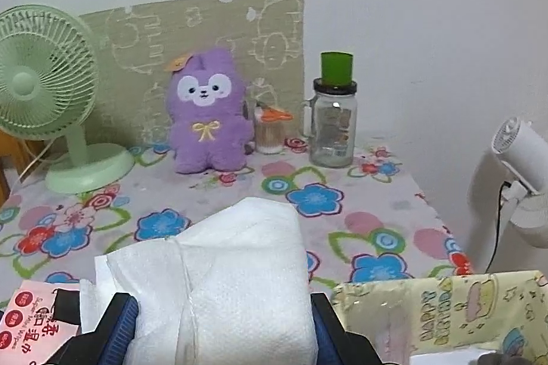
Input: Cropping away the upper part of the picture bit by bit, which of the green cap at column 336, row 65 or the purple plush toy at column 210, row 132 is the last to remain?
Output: the purple plush toy
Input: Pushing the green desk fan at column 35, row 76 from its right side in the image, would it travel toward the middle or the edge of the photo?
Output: the edge
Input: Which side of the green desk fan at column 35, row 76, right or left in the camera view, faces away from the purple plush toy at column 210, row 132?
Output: left
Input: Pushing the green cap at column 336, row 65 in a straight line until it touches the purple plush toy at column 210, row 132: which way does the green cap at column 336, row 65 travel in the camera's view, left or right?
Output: left
